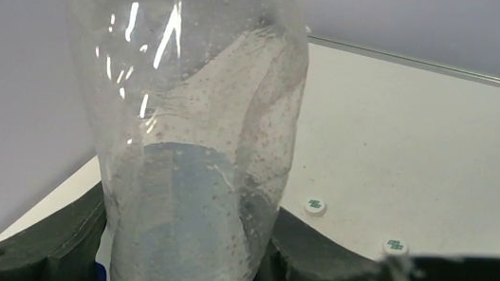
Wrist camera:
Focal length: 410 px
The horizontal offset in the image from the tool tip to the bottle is 0.5 centimeters to the right.
